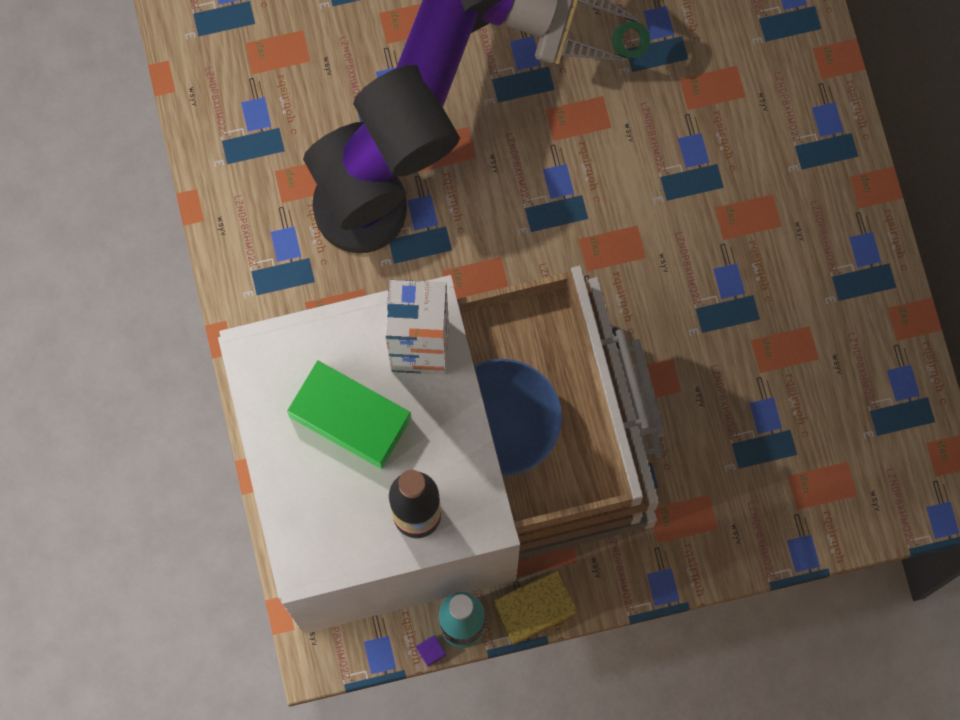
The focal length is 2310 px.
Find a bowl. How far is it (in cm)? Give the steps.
Pixel: (519, 413)
Endpoints: (510, 359), (537, 463)
Size in the image = √((537 - 510)² + (463 - 359)²) = 107 px
Real size ≈ 13.7 cm
Distance = focal length × real size / size in the image = 2310 × 13.7 / 107 = 295.8 cm
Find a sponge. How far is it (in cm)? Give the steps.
Pixel: (534, 607)
Endpoints: (502, 623), (566, 592)
Size in the image = √((566 - 502)² + (623 - 592)²) = 71 px
Real size ≈ 9.7 cm
Distance = focal length × real size / size in the image = 2310 × 9.7 / 71 = 315.6 cm
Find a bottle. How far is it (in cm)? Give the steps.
Pixel: (462, 619)
Endpoints: (439, 620), (484, 620)
Size in the image = 484 - 439 = 45 px
Real size ≈ 5.9 cm
Distance = focal length × real size / size in the image = 2310 × 5.9 / 45 = 302.9 cm
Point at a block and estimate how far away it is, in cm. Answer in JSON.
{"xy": [430, 651], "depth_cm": 315.0}
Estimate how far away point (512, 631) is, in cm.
313.7
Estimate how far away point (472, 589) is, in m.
3.171
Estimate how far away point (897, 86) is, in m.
3.204
